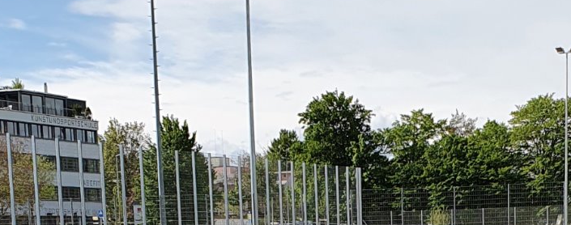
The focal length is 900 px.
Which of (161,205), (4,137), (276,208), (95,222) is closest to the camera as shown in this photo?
(161,205)

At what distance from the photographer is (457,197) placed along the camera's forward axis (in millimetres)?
74818

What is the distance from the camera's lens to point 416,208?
245 ft

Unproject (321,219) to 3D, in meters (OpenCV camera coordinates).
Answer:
(2.63, 7.74, 64.85)

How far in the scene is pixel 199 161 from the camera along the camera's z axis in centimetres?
5471

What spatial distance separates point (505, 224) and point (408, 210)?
979 cm

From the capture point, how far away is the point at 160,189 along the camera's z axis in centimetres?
4427

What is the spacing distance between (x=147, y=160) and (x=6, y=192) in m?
10.5

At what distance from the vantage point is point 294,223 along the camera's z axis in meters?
59.0

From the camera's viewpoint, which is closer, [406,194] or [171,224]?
[171,224]

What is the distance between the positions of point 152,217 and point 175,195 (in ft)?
13.7

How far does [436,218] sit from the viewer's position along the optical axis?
69.7 m

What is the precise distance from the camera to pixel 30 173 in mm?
66162

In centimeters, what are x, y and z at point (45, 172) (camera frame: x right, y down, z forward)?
(-1959, 493, 7314)

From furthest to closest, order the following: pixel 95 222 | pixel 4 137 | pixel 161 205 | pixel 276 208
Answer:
pixel 4 137 → pixel 276 208 → pixel 95 222 → pixel 161 205

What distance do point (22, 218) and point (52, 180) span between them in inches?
1084

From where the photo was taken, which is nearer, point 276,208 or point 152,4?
point 152,4

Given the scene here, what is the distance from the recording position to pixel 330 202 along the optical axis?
6632 cm

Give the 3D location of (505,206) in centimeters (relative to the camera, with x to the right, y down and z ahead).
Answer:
(1847, 792, 7569)

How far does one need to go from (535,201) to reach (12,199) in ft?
157

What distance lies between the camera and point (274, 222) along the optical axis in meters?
61.6

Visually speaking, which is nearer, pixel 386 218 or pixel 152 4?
pixel 152 4

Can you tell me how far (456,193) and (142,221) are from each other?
33351mm
